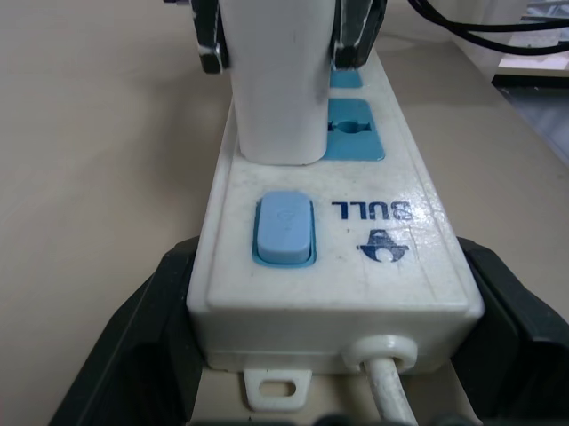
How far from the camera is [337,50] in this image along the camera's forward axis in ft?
0.231

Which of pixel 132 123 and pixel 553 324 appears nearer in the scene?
pixel 553 324

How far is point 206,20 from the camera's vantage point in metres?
0.071

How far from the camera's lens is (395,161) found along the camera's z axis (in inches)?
3.88

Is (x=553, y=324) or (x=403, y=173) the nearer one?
(x=553, y=324)

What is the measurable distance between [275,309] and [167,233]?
65 millimetres

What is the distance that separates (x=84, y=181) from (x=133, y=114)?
5.0cm

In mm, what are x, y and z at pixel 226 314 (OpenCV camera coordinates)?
(-11, 20, 68)

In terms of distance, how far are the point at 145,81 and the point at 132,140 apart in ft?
0.182

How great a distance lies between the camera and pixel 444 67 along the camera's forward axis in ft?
0.713

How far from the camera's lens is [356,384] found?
0.088 metres

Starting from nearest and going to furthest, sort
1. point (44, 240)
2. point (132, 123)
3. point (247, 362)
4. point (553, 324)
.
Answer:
point (553, 324) < point (247, 362) < point (44, 240) < point (132, 123)

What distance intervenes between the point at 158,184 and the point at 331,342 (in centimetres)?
9.3

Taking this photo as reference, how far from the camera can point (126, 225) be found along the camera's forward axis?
121mm

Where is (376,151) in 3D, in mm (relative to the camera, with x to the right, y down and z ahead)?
(27, -18, 101)

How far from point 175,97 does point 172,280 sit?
13.5cm

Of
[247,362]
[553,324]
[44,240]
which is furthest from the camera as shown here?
[44,240]

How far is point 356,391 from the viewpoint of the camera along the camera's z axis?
8.8 cm

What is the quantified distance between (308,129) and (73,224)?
0.295 feet

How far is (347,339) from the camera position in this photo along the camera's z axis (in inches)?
2.92

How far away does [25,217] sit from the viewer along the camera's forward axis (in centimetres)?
12.3

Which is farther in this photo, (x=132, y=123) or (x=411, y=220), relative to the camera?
(x=132, y=123)

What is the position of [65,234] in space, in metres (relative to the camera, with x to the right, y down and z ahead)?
(-0.074, 0.007, 0.118)
